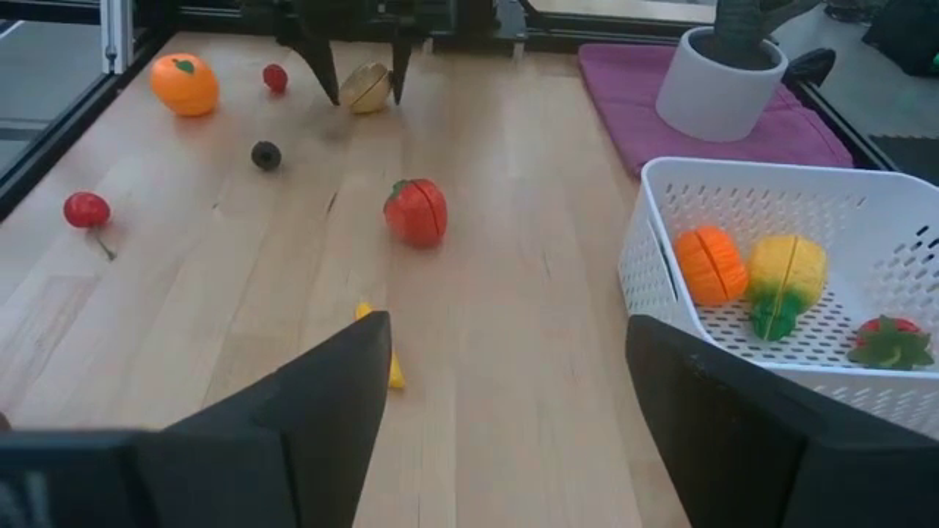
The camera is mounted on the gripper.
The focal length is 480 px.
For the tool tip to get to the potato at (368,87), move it 10 centimetres left, 5 centimetres up and 38 centimetres forward.
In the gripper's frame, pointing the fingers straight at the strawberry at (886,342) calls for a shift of 25 centimetres right and 10 centimetres down.
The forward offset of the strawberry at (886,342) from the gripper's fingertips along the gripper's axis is 16 centimetres.
